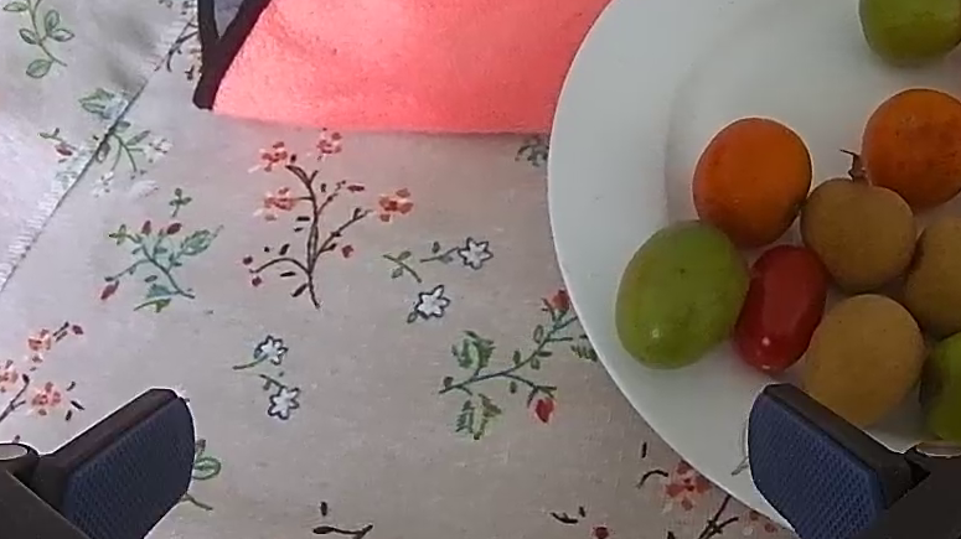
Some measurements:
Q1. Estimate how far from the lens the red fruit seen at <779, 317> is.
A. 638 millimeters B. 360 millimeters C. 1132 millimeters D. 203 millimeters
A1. D. 203 millimeters

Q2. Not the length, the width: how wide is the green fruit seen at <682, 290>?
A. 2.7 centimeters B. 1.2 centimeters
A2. A. 2.7 centimeters

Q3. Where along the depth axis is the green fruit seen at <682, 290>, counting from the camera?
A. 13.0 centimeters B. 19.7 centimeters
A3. B. 19.7 centimeters

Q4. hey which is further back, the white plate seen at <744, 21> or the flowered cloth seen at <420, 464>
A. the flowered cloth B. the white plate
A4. B. the white plate

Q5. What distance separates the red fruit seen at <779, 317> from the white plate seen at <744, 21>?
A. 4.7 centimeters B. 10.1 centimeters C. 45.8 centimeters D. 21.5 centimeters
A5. B. 10.1 centimeters

